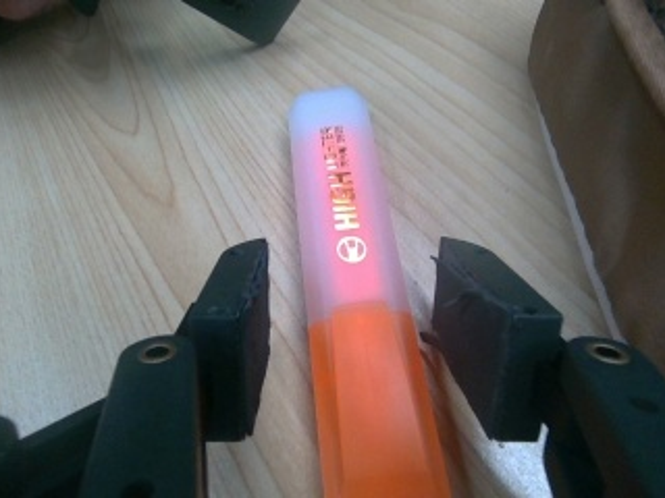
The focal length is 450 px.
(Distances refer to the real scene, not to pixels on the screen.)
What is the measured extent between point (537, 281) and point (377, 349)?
50 millimetres

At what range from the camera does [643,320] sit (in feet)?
0.336

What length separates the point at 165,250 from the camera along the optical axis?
13.0 centimetres

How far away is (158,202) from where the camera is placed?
141mm

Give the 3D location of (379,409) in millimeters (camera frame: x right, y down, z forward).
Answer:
(9, 32, 89)

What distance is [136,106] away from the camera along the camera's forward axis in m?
0.169

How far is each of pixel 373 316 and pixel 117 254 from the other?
0.261ft

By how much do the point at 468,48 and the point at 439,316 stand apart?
0.123 metres

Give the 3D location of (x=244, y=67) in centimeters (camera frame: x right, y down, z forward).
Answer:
(-3.5, -7.2, 17.7)

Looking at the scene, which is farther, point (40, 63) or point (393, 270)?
point (40, 63)

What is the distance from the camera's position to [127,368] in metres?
0.062

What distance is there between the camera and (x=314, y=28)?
18.9 cm

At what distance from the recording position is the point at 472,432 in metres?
0.099

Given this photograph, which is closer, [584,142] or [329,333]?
[329,333]

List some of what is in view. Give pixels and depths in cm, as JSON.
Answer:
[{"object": "highlighter", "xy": [358, 301], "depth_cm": 10.2}]

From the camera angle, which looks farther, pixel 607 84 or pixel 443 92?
pixel 443 92

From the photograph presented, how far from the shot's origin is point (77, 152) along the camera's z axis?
15.7 cm

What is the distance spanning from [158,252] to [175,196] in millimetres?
21
